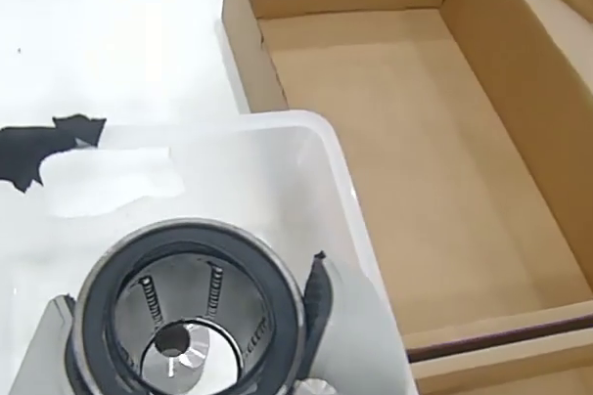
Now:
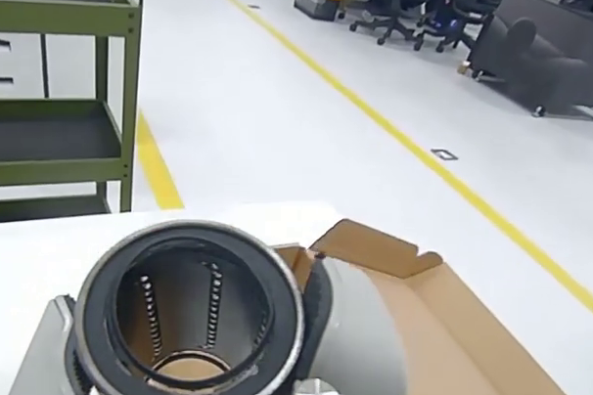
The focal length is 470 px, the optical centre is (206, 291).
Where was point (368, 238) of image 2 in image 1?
out of view
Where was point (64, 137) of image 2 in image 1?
out of view
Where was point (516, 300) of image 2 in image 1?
out of view
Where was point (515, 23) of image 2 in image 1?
out of view
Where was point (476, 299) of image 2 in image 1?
out of view
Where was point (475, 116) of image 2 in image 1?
out of view
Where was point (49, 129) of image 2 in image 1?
out of view
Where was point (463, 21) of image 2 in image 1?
out of view
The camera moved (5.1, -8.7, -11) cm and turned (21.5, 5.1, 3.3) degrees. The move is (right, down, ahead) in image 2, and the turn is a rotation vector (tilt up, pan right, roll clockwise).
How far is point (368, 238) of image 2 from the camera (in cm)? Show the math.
Match in image 1: out of view, so can't triangulate
Estimated depth ≈ 58.5 cm
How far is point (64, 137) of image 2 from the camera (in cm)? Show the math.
Match in image 1: out of view, so can't triangulate
Estimated depth ≈ 117.5 cm
